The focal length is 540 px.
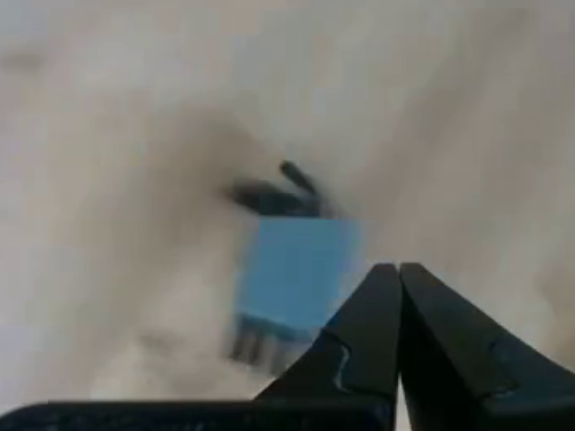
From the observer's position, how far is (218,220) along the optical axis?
23.5 centimetres

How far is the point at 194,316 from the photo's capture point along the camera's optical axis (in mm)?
240

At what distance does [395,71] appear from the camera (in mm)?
239

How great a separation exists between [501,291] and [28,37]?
239 millimetres

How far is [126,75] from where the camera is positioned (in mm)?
218

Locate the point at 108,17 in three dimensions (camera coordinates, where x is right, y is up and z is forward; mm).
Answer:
(-67, 76, 213)

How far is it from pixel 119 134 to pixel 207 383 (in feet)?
0.370

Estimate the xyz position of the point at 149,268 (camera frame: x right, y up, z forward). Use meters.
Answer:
(-0.056, -0.022, 0.232)

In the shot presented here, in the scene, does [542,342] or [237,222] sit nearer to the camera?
[237,222]

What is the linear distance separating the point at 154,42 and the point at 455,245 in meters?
0.164

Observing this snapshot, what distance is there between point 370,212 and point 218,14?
0.352 feet

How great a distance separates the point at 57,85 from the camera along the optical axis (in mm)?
214

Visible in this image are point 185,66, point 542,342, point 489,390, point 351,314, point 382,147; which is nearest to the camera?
point 489,390

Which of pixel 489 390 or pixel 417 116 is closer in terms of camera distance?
pixel 489 390

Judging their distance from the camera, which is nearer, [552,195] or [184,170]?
[184,170]

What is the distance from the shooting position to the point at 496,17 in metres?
0.244

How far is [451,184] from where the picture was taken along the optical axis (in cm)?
25.4

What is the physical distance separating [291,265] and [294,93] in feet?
0.247

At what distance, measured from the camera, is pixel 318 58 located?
0.231 metres

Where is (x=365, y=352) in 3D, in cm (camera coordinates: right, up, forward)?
(1.0, -1.8, 6.9)

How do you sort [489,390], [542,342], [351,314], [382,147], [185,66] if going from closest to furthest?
[489,390]
[351,314]
[185,66]
[382,147]
[542,342]

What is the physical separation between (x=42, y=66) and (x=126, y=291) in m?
0.092

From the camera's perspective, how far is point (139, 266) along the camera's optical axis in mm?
231
